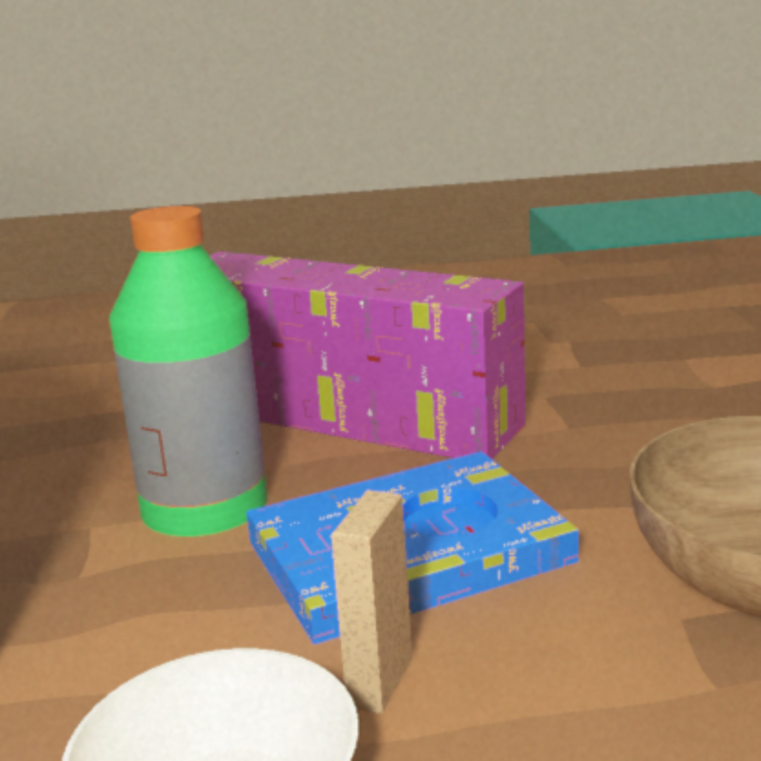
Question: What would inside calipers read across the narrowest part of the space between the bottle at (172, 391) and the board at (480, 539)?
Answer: 0.7 in

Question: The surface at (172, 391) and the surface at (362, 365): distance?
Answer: 4.8 in

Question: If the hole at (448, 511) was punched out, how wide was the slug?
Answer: 1.7 in

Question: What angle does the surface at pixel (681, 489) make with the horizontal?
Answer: 53°

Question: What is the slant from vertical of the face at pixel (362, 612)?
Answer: 0°

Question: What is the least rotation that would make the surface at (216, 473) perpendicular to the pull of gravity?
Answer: 90°

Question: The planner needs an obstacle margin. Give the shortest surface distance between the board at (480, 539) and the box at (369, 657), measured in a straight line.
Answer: 0.7 in

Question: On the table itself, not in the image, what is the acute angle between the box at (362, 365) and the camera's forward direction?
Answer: 59°

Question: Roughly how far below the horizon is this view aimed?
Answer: 22°

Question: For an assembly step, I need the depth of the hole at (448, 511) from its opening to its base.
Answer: 0.3 in

